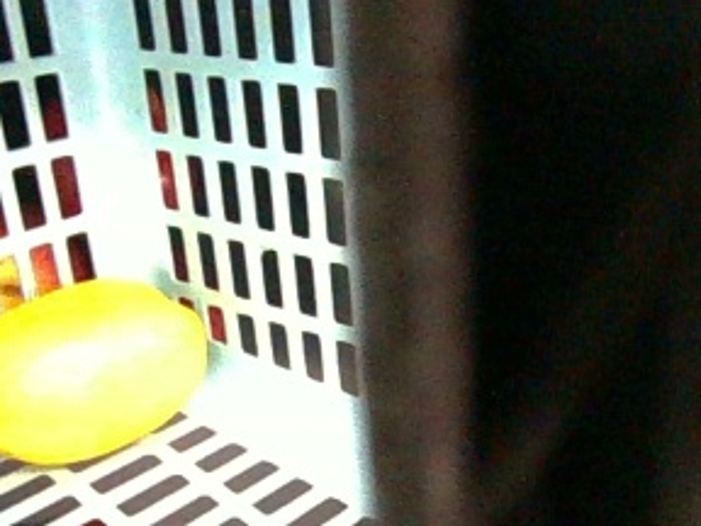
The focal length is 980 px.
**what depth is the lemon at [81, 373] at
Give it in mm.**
Estimated at 325 millimetres.

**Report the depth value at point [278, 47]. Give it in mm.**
Around 293 millimetres.

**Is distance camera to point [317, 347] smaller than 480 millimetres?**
Yes

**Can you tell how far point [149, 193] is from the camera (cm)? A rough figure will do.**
It's about 35 centimetres away.

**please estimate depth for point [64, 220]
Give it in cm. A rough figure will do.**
Its depth is about 35 centimetres.

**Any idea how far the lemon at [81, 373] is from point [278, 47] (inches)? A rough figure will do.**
That's roughly 5 inches.

